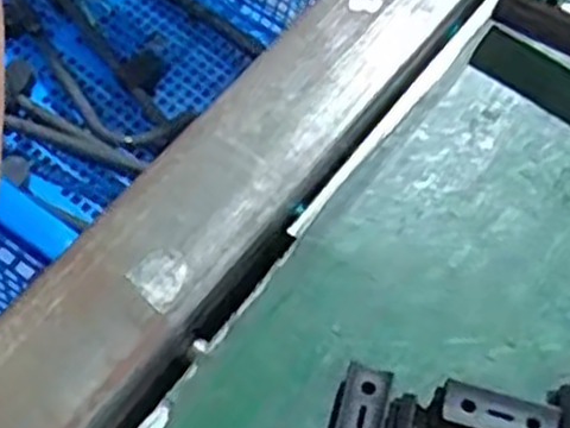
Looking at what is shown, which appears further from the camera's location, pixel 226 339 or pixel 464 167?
pixel 464 167

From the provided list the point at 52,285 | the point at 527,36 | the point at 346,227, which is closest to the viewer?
the point at 52,285

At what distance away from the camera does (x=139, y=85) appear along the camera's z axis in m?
1.24

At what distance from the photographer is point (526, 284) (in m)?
0.33

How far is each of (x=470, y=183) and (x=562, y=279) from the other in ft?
0.15

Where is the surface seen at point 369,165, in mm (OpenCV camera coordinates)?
(31, -18, 349)

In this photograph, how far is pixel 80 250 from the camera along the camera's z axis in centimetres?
30.3

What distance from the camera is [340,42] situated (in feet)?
1.20

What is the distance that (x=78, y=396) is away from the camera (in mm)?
279

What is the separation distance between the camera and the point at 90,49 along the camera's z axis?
4.164 ft

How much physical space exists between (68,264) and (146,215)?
32 millimetres

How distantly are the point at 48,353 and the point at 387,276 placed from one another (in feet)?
0.39

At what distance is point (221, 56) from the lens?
1278mm

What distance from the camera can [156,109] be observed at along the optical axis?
48.23 inches

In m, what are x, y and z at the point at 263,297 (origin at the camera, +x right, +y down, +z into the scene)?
(-0.008, 0.028, 0.316)

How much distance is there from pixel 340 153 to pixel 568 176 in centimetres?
8.5

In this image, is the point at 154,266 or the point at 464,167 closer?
the point at 154,266

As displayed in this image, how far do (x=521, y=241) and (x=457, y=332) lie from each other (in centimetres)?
4.6

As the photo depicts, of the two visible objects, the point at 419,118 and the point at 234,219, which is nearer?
the point at 234,219

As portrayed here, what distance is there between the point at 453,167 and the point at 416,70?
0.05 metres

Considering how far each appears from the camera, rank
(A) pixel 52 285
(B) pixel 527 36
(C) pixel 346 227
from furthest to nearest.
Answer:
(B) pixel 527 36 → (C) pixel 346 227 → (A) pixel 52 285

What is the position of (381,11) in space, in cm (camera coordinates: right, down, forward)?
(3.8, -8.0, 37.6)

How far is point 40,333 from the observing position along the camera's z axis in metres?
0.29
